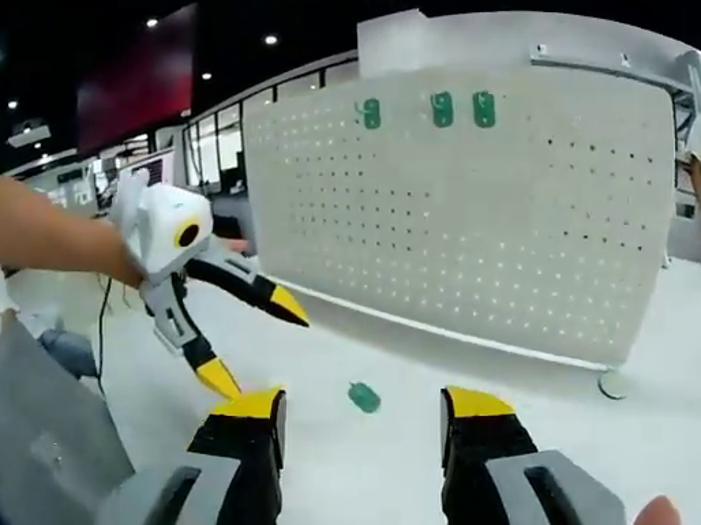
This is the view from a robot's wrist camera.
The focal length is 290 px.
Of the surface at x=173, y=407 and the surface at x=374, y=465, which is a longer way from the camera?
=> the surface at x=173, y=407
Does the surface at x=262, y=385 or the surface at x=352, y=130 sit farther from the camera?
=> the surface at x=352, y=130
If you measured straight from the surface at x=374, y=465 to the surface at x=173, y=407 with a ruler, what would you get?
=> 25.3 centimeters
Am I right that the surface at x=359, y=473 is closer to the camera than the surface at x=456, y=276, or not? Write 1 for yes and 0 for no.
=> 1
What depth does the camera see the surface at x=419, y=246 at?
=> 38.5 centimeters
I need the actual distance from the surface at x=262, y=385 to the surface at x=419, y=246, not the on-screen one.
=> 27.8 centimeters
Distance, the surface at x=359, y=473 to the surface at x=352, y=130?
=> 42.1 centimeters
